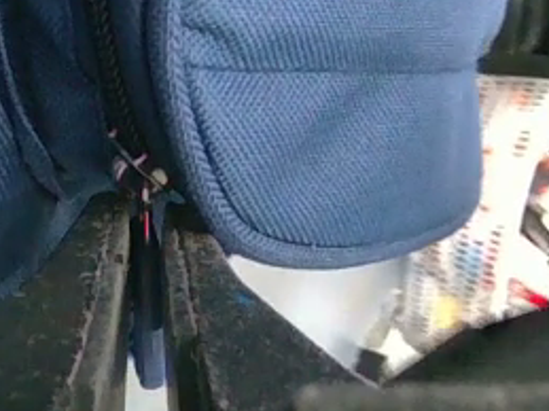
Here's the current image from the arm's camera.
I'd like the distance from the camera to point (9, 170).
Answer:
0.144 meters
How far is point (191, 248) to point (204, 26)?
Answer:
0.033 meters
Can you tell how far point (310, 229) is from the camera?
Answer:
0.145 meters
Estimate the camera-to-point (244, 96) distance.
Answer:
0.133 meters
